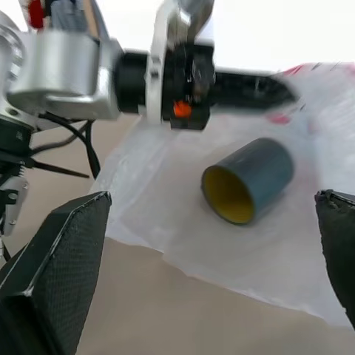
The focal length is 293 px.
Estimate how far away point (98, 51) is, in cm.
20.6
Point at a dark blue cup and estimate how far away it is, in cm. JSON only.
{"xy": [248, 180], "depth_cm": 28.5}
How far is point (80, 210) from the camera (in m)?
0.079
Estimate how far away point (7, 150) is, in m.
0.217
